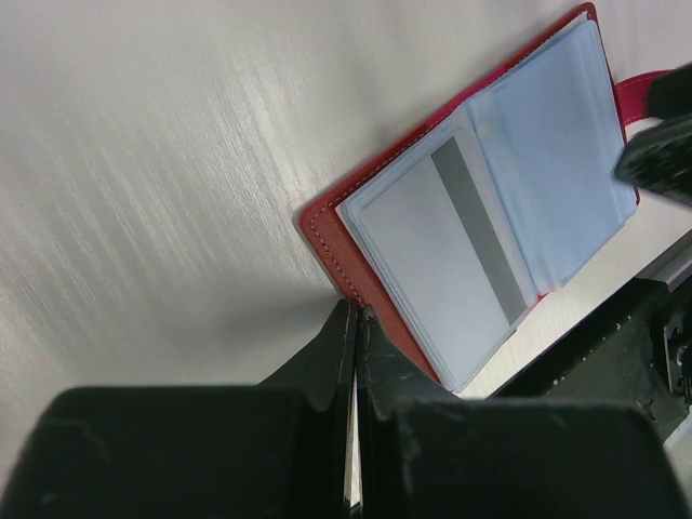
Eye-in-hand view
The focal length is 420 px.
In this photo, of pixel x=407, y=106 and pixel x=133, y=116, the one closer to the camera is pixel x=133, y=116.
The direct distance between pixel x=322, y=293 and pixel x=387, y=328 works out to 29mm.
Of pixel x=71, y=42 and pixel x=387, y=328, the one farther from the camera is pixel x=387, y=328.
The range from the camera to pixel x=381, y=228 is 149mm.
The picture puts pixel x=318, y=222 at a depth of 139mm.
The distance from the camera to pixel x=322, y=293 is 148mm.
